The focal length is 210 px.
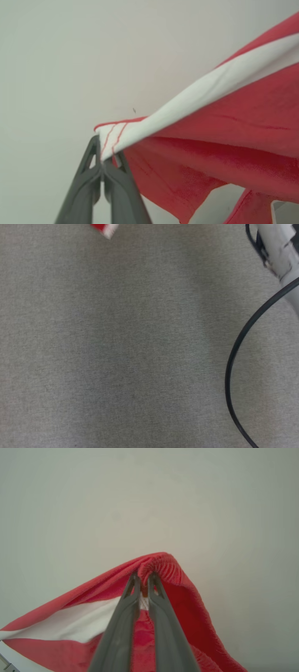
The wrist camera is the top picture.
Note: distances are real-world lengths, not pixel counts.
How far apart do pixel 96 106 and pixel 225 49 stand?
0.252 metres

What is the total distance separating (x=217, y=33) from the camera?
0.393 metres

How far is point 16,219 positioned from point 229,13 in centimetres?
48.0

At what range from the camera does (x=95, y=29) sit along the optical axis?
0.288 m

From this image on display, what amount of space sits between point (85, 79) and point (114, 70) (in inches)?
1.81

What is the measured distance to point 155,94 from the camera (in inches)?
13.75

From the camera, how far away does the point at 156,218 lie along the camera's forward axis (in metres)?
0.402

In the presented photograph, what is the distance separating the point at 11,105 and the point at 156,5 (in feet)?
0.842

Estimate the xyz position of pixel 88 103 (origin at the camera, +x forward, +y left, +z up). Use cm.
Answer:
(29.6, 8.7, 1.3)

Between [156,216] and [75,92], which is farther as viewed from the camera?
[156,216]

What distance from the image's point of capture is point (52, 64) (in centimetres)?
26.4

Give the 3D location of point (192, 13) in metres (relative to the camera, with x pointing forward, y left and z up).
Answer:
(0.363, -0.066, 0.157)

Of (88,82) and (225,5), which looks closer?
(88,82)

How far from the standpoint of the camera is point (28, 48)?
0.247 m

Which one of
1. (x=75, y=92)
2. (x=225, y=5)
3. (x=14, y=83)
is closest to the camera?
(x=14, y=83)

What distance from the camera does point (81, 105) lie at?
29.1 cm

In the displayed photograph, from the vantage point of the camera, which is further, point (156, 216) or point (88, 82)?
point (156, 216)

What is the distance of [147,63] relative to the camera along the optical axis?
33.4cm

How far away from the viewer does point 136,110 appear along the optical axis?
0.336 metres

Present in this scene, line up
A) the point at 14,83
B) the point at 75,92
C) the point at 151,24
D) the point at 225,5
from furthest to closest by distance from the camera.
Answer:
the point at 225,5, the point at 151,24, the point at 75,92, the point at 14,83

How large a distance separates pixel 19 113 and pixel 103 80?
0.413 ft

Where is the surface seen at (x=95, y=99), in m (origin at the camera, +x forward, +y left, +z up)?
(0.300, 0.078, 0.019)

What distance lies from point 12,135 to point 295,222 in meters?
0.458
